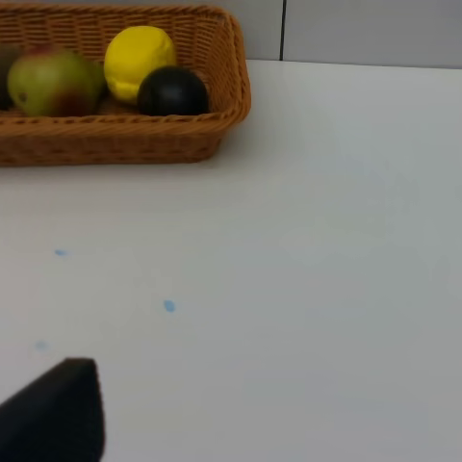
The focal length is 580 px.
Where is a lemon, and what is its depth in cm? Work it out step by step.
Location: (141, 48)
Endpoints: (108, 86), (164, 31)
Size in the image = √((164 - 108)² + (86 - 31)²) = 78 px
Real size ≈ 7.4 cm
Distance from the camera = focal length × real size / size in the image = 580 × 7.4 / 78 = 55.0 cm
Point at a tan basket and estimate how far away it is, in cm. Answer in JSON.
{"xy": [117, 135], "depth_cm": 47.8}
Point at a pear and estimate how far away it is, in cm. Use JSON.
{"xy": [53, 82], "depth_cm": 49.6}
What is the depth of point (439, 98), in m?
0.661
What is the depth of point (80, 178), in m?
0.529
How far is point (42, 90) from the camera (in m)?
0.496
